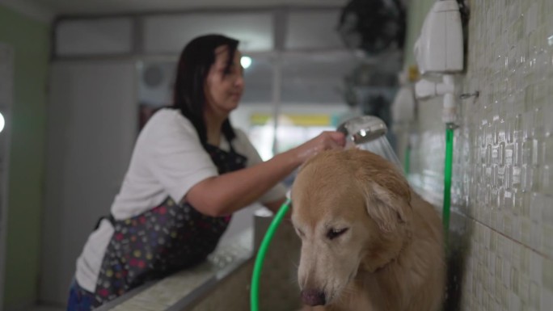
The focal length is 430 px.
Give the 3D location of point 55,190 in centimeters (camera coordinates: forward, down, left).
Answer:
(350, 28, 178)

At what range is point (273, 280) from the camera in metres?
1.36

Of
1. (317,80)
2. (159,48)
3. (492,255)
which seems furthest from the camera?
(317,80)

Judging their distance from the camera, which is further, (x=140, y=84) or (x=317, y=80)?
(x=317, y=80)

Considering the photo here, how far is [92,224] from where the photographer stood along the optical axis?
3439 mm

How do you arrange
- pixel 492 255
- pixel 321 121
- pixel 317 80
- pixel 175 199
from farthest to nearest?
pixel 321 121 > pixel 317 80 > pixel 175 199 > pixel 492 255

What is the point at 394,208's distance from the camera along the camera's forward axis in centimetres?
64

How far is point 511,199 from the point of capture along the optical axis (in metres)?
0.50

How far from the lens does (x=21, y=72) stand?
3.21m

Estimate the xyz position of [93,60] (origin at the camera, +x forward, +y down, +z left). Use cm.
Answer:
(343, -75, 145)

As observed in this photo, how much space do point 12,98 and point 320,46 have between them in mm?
2250

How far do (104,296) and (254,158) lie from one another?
0.56 meters

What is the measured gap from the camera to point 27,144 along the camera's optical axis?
3324 mm

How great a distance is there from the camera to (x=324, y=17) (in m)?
3.12

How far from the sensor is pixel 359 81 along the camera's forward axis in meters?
3.05

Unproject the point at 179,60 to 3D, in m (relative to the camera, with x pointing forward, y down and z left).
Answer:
(1.18, -0.26, 0.26)

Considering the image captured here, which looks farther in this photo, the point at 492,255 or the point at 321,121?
the point at 321,121

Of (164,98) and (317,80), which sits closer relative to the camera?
(164,98)

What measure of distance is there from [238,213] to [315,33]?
162 cm

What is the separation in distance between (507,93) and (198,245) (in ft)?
2.81

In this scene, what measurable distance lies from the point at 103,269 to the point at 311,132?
13.5 ft

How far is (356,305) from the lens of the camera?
69 centimetres

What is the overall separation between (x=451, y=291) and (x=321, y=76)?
3.62 meters
